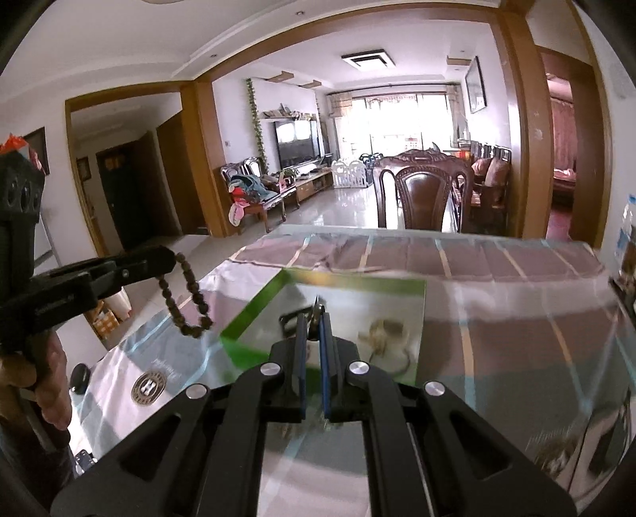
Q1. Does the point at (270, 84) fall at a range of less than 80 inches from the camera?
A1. nope

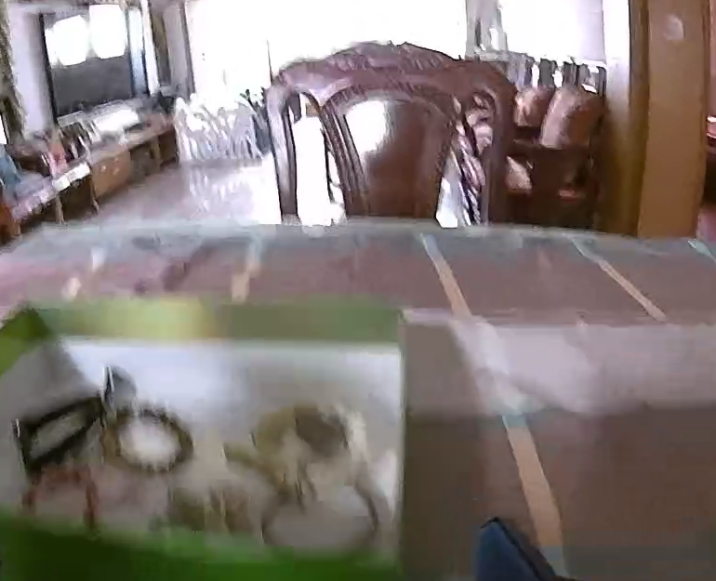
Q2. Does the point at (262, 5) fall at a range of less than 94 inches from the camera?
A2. nope

